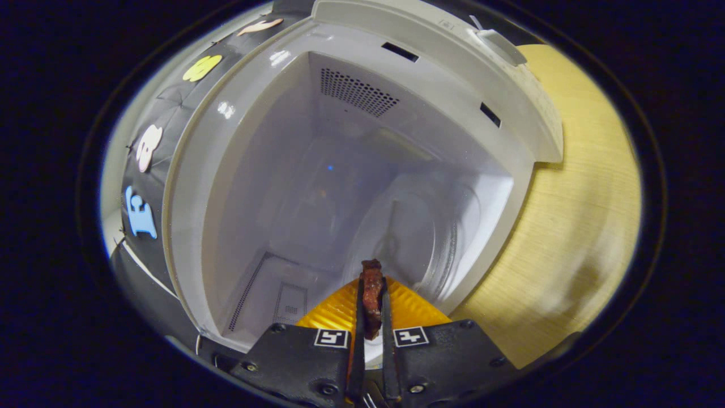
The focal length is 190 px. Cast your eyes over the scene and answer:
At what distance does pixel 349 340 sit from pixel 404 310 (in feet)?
0.140

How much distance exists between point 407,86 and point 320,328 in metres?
0.167

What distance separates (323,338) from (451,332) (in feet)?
0.194

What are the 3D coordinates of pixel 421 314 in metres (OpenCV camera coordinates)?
(0.033, 0.069, 0.086)

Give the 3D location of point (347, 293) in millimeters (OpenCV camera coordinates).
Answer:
(-12, 67, 114)

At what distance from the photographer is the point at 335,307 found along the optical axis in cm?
9.5

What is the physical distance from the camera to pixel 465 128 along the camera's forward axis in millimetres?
105

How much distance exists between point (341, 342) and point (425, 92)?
0.163 m

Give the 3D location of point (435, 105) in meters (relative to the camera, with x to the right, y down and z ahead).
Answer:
(0.047, -0.079, 0.096)

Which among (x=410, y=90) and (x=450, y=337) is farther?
(x=410, y=90)

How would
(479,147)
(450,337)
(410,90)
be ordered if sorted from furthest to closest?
(479,147), (410,90), (450,337)

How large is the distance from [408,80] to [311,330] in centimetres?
16.8

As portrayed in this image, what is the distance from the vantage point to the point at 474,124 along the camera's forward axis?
0.340 ft

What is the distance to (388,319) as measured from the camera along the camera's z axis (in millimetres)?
81

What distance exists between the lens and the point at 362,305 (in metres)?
0.101

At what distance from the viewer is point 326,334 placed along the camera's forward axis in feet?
0.208

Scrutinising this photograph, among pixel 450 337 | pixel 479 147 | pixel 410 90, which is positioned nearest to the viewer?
pixel 450 337

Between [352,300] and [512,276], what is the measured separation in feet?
0.584

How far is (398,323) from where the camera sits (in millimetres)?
78

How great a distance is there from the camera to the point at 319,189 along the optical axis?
34.5 centimetres

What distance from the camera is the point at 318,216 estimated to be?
358 mm

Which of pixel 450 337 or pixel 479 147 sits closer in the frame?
pixel 450 337
